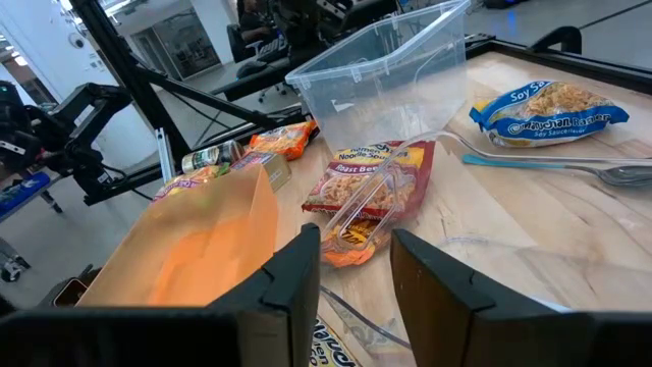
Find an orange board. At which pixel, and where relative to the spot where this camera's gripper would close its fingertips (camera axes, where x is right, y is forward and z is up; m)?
[194, 245], offset (-0.199, 0.360, -0.067)

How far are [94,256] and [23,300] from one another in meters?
0.484

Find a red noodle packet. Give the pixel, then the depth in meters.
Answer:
(372, 178), 0.369 meters

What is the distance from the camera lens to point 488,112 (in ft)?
1.342

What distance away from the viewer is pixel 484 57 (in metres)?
0.686

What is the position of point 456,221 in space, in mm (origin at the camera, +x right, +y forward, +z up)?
(132, 332, -37)

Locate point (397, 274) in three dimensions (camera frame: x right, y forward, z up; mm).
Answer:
(21, 95, -26)

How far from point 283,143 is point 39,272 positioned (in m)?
2.947

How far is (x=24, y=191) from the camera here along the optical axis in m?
3.489

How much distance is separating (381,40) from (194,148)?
494mm

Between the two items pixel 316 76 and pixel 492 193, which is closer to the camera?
pixel 492 193

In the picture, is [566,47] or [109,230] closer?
[566,47]

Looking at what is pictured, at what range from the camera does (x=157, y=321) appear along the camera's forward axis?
3.4 centimetres

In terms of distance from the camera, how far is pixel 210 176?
1.850 feet

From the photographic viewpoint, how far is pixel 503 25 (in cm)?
358.0

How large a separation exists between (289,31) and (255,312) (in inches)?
24.54

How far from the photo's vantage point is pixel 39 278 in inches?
95.48

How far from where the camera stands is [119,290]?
38.5cm

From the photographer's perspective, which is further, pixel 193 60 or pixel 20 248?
pixel 193 60
